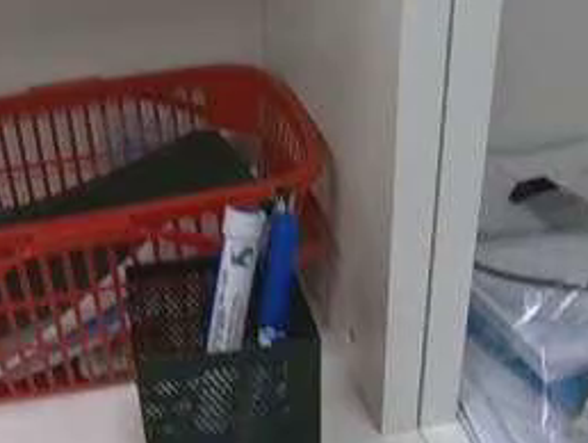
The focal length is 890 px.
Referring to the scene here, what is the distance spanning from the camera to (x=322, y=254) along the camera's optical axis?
50.9 centimetres

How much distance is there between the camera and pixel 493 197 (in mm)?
582

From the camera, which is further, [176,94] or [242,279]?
[176,94]

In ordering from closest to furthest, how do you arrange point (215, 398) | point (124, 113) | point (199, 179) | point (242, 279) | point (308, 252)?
point (215, 398), point (242, 279), point (308, 252), point (199, 179), point (124, 113)

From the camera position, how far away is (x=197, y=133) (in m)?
0.567

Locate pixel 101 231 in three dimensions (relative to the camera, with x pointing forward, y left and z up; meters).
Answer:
(0.401, 0.087, -0.004)

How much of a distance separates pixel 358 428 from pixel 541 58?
1.035 ft

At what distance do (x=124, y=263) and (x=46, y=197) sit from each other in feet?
0.462

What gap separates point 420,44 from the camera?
0.345 m

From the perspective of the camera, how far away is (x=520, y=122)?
0.667 m

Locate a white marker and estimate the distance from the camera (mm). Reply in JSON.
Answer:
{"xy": [233, 277], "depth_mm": 371}

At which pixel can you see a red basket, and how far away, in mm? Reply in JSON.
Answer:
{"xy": [80, 220], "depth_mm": 404}

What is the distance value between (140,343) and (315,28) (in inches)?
7.11

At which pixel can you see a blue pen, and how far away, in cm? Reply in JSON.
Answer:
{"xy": [281, 272], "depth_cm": 37.1}

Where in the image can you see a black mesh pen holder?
[224,430]

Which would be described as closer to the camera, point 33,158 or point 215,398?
point 215,398

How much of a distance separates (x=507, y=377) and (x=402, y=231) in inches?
4.60

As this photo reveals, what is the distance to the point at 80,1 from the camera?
537 mm

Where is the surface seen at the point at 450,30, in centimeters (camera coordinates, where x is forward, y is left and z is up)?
(34.8, -5.5, 6.7)

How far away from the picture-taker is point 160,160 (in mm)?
550

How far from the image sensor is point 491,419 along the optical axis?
438 mm
